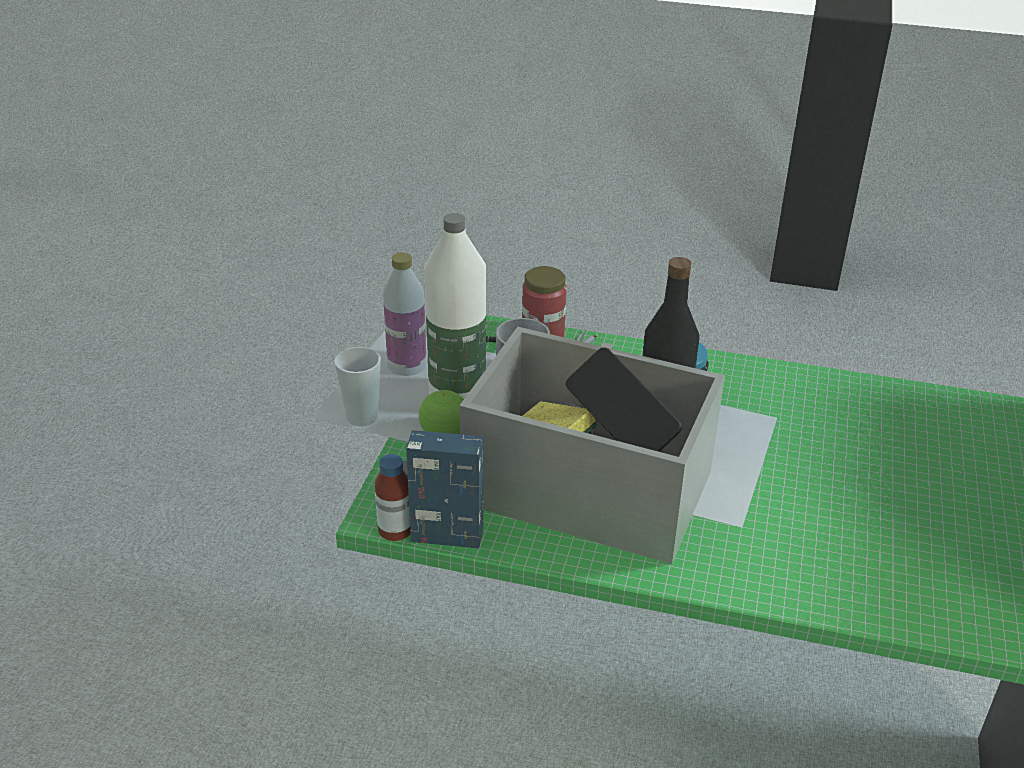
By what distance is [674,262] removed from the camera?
155.5 cm

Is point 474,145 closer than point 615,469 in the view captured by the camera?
No

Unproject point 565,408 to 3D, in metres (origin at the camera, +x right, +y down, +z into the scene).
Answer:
(0.072, 0.033, 1.586)

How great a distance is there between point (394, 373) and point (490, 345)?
172 mm

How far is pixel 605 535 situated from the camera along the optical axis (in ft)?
5.062

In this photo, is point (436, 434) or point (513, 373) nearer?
point (436, 434)

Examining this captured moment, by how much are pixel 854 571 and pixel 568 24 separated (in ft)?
14.583

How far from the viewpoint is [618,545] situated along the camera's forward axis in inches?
60.78

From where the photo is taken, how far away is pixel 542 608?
255.8 cm

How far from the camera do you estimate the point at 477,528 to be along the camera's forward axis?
4.997ft

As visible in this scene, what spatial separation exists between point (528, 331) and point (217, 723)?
115.5cm

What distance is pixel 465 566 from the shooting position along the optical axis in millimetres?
1539

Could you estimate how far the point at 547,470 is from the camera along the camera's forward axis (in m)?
1.518

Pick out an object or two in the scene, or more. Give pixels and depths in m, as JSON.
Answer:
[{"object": "bottle", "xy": [392, 499], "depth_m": 1.511}, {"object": "box", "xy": [445, 488], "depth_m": 1.489}]

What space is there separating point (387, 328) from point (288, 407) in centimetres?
137.6

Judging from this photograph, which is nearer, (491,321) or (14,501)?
(491,321)

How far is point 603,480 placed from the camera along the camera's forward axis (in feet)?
4.890

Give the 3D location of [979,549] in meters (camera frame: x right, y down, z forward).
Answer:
(0.620, 0.219, 1.555)
